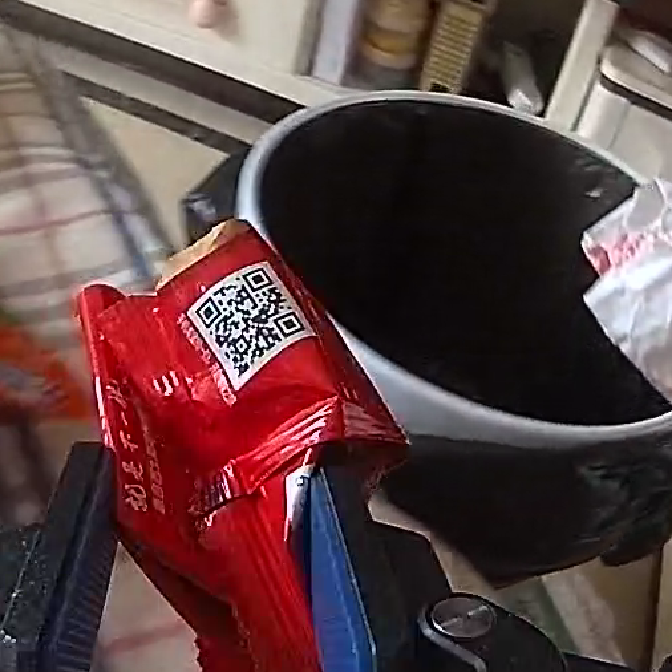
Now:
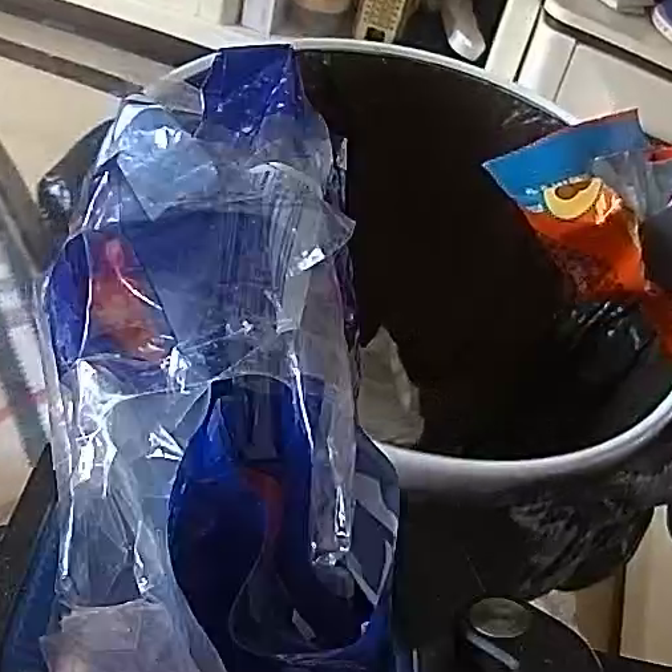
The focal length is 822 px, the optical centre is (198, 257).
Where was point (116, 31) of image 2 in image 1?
[192, 76]
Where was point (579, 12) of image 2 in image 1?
[633, 74]
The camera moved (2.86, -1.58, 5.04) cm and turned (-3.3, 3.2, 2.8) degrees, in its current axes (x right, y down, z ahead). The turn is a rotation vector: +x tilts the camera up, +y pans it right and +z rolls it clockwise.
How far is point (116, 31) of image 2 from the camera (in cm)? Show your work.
In image 1: (192, 76)
Lens distortion: too large to triangulate
Depth by eye ≈ 127.7 cm
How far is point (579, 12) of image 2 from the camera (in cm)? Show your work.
In image 1: (633, 74)
Lens distortion: too large to triangulate
Depth by eye ≈ 95.7 cm
